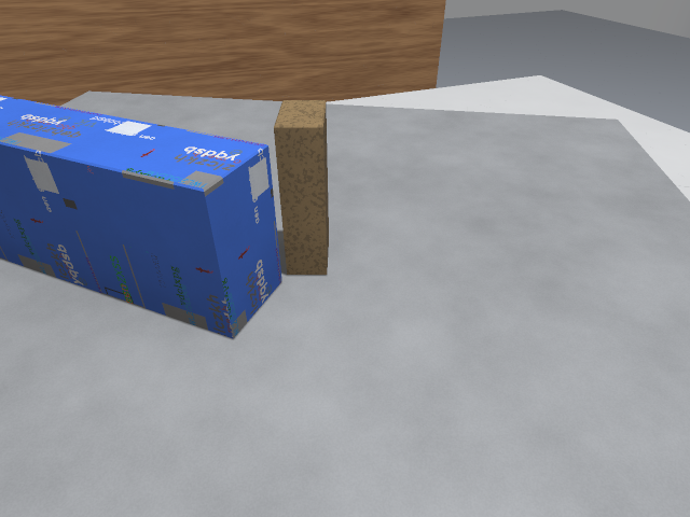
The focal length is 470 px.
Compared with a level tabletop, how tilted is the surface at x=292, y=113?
0°.

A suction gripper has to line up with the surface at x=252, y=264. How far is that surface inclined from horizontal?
90°.

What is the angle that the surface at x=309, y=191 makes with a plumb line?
0°.

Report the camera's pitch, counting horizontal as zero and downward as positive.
37°.

